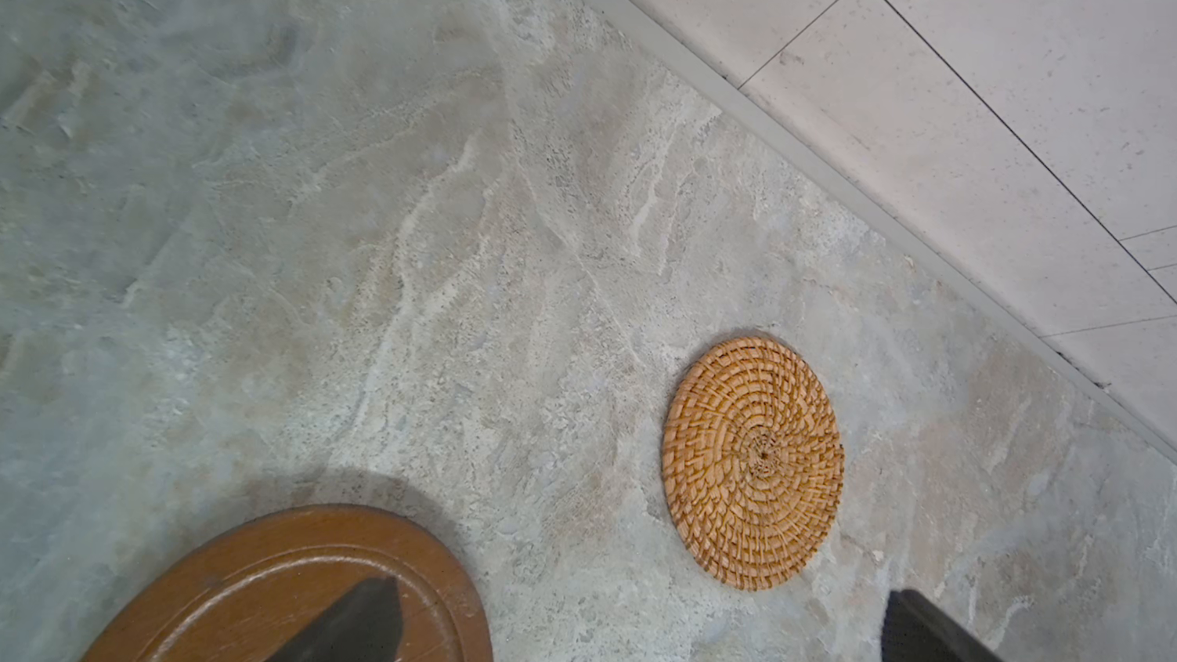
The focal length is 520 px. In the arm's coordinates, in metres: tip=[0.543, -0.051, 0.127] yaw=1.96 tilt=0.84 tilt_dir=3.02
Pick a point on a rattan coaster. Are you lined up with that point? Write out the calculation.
Rattan coaster: pixel (755, 461)
Going straight down, the gripper lands at: (484, 525)
Offset right in the picture ≈ 0.122 m
Offset up in the picture ≈ 0.018 m
Picture right, in the arm's axes = (cos(yaw), sin(yaw)) = (cos(1.96), sin(1.96)) = (-0.379, 0.925)
Picture up, in the arm's axes = (-sin(yaw), cos(yaw)) = (-0.925, -0.379)
Move = offset right × picture right + offset up × picture up = 0.122 × (-0.379, 0.925) + 0.018 × (-0.925, -0.379) = (-0.063, 0.106) m
New position = tip + move = (0.543, -0.051) + (-0.063, 0.106) = (0.480, 0.055) m
Length of the move = √((-0.063)² + 0.106²) = 0.123 m
Lined up (within 0.02 m)? 0.123 ≥ 0.02, so no
